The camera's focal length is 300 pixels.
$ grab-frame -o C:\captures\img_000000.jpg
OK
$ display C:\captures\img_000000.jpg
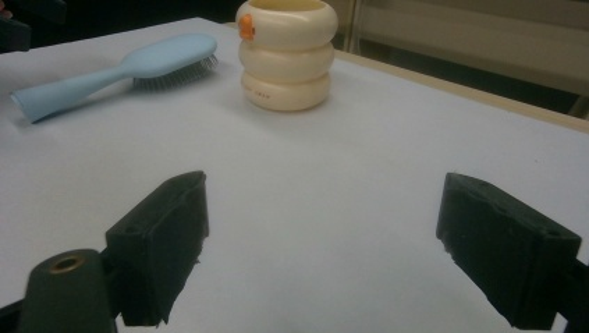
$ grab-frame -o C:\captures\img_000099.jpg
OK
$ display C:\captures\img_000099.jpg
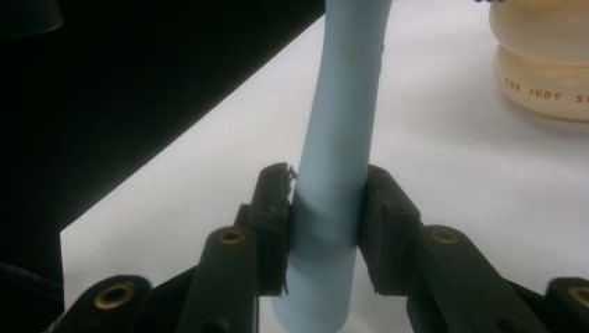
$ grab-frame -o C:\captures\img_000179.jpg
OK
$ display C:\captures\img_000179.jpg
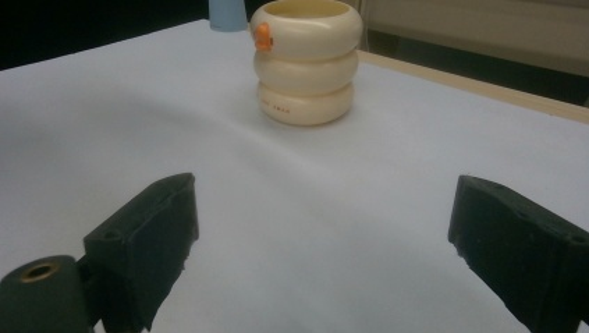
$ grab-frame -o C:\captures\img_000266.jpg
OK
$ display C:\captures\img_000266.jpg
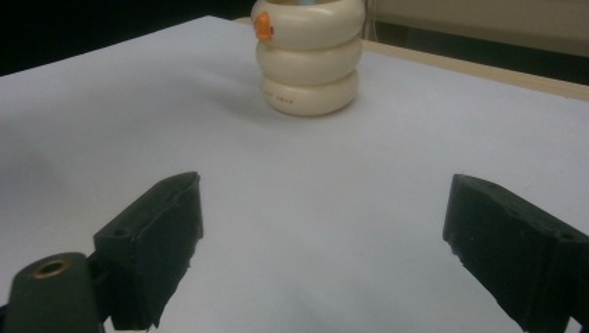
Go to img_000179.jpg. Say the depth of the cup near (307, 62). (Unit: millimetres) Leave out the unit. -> 264
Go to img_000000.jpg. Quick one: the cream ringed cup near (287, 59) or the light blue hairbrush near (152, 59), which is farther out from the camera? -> light blue hairbrush
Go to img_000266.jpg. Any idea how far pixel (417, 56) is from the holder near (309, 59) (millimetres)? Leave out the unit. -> 275
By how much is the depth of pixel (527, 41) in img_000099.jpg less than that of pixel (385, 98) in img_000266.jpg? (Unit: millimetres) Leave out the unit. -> 179
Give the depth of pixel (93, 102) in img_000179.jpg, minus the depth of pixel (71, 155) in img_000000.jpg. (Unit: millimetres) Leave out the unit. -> 84
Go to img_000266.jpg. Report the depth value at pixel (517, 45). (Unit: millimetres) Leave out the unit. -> 1415
